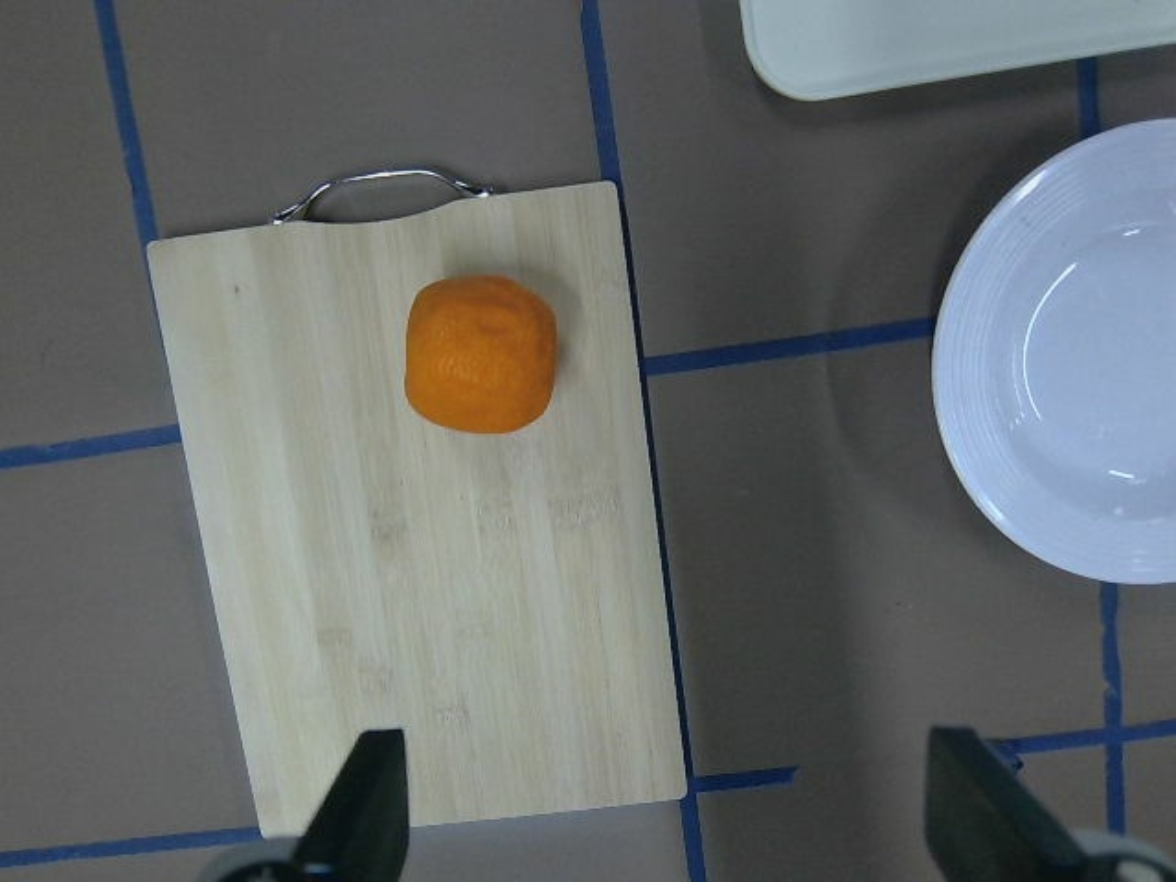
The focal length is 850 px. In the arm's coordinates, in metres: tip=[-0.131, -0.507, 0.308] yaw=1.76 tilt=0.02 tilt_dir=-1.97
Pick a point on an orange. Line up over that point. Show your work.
Orange: at (480, 344)
Going straight down, the gripper lands at: (631, 498)
Error right in the image: about -0.064 m
Error up in the image: about 0.080 m
Image right, in the arm's axes = (cos(yaw), sin(yaw)) = (cos(1.76), sin(1.76)) = (-0.188, 0.982)
Image up, in the arm's axes = (-sin(yaw), cos(yaw)) = (-0.982, -0.188)
Move = error right * image right + error up * image up = -0.064 * (-0.188, 0.982) + 0.080 * (-0.982, -0.188) = (-0.067, -0.078) m
New position = tip + move = (-0.131, -0.507) + (-0.067, -0.078) = (-0.198, -0.585) m
Length of the move = sqrt((-0.067)^2 + (-0.078)^2) = 0.103 m
Lined up before the move (within 0.02 m)? 0.103 >= 0.02, so no
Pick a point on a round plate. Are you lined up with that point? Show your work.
Round plate: at (1055, 331)
Going straight down, the gripper lands at: (631, 498)
Error right in the image: about 0.218 m
Error up in the image: about 0.081 m
Image right, in the arm's axes = (cos(yaw), sin(yaw)) = (cos(1.76), sin(1.76)) = (-0.188, 0.982)
Image up, in the arm's axes = (-sin(yaw), cos(yaw)) = (-0.982, -0.188)
Move = error right * image right + error up * image up = 0.218 * (-0.188, 0.982) + 0.081 * (-0.982, -0.188) = (-0.121, 0.199) m
New position = tip + move = (-0.131, -0.507) + (-0.121, 0.199) = (-0.252, -0.308) m
Length of the move = sqrt((-0.121)^2 + 0.199^2) = 0.233 m
Lined up (within 0.02 m)? 0.233 >= 0.02, so no
